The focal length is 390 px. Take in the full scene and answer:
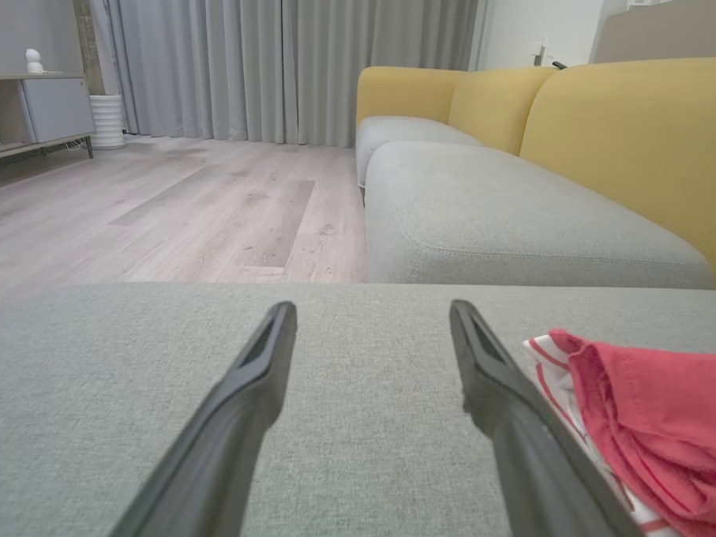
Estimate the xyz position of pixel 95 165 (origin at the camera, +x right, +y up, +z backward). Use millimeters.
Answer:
(-1593, 626, -2364)

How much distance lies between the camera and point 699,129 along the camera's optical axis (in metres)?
0.722

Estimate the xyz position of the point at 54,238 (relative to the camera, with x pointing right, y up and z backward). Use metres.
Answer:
(-1.067, 0.107, -1.362)

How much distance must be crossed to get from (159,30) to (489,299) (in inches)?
151.40

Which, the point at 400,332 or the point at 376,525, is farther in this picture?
the point at 400,332

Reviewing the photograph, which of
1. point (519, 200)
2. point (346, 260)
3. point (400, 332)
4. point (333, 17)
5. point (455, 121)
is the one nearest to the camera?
point (400, 332)

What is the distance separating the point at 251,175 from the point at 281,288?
2.141m

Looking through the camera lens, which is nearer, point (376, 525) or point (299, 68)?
point (376, 525)

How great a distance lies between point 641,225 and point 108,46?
13.057 feet

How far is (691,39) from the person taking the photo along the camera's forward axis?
1.101 m

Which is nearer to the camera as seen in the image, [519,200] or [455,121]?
[519,200]

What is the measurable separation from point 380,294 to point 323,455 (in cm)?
19.9

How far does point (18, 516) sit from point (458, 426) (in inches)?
8.41

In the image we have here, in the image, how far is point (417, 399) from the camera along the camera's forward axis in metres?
0.230

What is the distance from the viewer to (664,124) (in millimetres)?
814

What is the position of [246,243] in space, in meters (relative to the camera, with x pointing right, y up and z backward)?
(-0.400, 0.089, -1.404)

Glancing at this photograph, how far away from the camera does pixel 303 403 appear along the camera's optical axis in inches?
8.88

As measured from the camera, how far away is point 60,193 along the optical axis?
1.828 metres

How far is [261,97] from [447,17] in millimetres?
1694

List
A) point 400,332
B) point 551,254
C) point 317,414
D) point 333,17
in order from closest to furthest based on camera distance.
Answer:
point 317,414 < point 400,332 < point 551,254 < point 333,17

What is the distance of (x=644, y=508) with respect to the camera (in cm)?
15.2

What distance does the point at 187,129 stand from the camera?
349.9 centimetres

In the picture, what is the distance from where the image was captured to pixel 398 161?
1.136 meters
